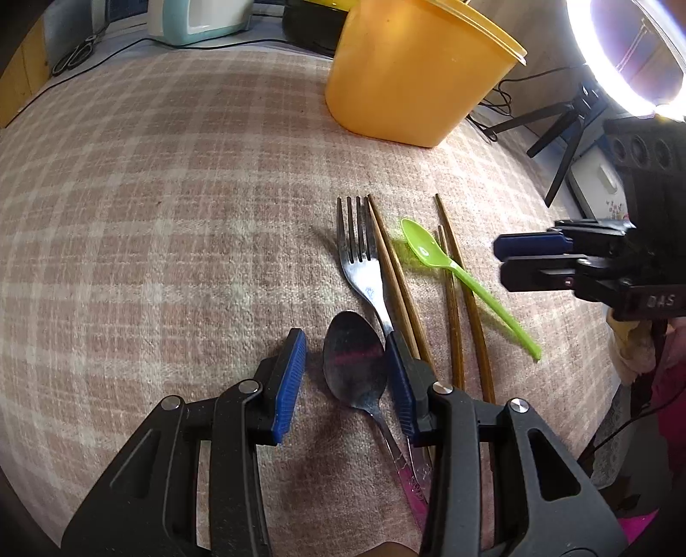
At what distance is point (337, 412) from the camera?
0.382 feet

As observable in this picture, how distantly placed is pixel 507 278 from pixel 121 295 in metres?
0.20

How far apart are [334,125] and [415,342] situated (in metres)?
0.18

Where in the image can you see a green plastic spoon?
[428, 253]

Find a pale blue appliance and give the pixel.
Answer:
[201, 16]

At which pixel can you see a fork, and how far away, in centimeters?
(360,256), 15.5 centimeters

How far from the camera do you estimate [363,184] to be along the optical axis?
0.595ft

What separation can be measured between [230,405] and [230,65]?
1.007ft

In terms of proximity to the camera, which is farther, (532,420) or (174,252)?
(174,252)

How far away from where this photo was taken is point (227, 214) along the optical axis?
13.8cm

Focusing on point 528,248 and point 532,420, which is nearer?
point 532,420

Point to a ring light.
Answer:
[621, 51]

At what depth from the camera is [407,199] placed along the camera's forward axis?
19.1 centimetres

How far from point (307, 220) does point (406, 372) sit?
10.4 centimetres

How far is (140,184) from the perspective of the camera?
12.4 cm

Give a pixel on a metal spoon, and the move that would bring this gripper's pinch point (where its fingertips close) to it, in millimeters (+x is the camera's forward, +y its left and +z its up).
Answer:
[352, 360], offset (-12, -4, -7)

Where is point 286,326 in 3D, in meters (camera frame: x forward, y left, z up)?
(0.126, 0.028, -0.027)

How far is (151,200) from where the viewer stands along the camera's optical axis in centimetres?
12.4

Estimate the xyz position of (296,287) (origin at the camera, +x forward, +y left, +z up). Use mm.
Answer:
(136, 25, -9)

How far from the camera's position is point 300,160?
0.17m

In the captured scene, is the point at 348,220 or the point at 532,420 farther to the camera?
the point at 348,220

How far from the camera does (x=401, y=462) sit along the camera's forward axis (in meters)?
0.11
